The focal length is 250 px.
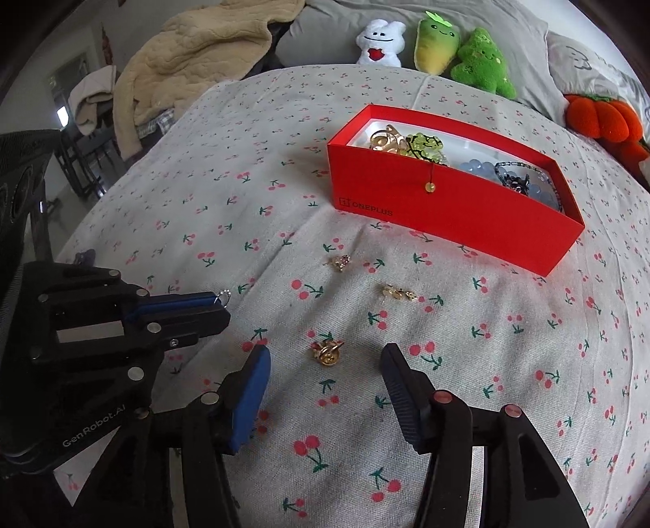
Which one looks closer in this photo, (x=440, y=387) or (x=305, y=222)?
(x=440, y=387)

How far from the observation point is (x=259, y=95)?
0.387 m

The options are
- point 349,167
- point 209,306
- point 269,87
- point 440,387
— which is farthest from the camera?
point 269,87

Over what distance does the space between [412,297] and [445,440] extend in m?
0.088

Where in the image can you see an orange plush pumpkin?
(601, 120)

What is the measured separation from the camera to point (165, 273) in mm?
159

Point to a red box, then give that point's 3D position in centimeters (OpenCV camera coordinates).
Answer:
(455, 211), at (8.0, -4.6, 13.7)

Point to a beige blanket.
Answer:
(195, 61)

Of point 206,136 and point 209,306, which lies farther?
point 206,136

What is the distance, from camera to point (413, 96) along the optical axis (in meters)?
0.289

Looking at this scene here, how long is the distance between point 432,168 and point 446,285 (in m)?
0.068

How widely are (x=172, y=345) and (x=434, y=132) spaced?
0.238m

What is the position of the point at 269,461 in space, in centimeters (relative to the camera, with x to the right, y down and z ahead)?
(-2.5, 7.7, 8.9)

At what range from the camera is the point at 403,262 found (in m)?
0.147

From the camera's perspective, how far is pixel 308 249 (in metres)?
0.160

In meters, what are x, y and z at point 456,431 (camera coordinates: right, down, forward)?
(0.038, 0.043, 0.057)

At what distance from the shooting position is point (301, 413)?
10.4 cm

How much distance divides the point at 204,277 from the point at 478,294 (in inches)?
6.83

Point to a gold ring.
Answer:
(326, 352)

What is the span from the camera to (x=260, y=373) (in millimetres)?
98

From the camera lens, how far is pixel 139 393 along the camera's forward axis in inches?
2.61
